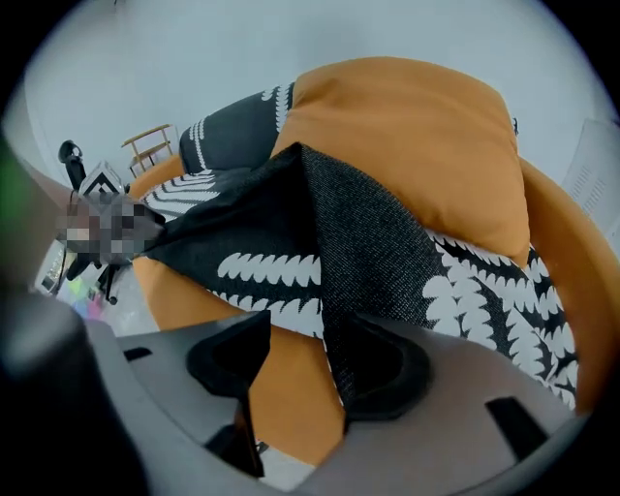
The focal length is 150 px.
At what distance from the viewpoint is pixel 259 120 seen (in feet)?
1.28

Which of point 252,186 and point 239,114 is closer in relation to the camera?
point 252,186

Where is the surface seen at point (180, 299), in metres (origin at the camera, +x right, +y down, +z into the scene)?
(-0.192, 0.082, 0.164)

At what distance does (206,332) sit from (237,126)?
2.169 ft

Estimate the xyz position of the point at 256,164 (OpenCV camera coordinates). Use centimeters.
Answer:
(-20.9, -30.2, 49.3)

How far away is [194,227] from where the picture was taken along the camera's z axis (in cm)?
22.1

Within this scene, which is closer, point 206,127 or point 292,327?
point 292,327

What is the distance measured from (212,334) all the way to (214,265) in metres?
0.17

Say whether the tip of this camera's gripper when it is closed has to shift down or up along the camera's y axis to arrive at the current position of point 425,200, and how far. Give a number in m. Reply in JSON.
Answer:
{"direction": "up", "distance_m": 0.104}

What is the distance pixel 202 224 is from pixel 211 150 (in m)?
0.60

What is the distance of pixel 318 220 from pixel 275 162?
0.376 ft

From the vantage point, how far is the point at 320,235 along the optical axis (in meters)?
0.13

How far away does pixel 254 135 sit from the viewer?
0.43 metres

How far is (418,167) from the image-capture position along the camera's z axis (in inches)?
5.40

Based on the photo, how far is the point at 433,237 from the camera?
0.17m

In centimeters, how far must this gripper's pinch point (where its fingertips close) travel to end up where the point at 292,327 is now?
3.7

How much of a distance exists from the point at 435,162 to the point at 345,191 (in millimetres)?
125

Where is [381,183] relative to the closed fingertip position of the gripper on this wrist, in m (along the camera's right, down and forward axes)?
(0.091, -0.126, 0.054)

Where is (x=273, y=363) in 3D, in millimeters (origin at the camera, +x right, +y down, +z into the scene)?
(-35, 110, 110)

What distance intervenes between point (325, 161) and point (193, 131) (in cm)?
90.8

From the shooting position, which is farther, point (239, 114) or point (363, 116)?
point (239, 114)

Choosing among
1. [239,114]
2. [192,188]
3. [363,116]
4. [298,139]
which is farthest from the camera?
[192,188]

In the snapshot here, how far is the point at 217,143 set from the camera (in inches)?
20.12

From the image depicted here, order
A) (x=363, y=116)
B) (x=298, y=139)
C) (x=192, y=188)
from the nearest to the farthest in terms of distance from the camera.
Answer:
(x=363, y=116), (x=298, y=139), (x=192, y=188)

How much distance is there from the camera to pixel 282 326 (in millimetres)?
130

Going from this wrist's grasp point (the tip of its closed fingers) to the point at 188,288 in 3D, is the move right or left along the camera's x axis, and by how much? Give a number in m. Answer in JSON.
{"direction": "left", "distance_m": 0.177}

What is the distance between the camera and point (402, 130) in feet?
0.46
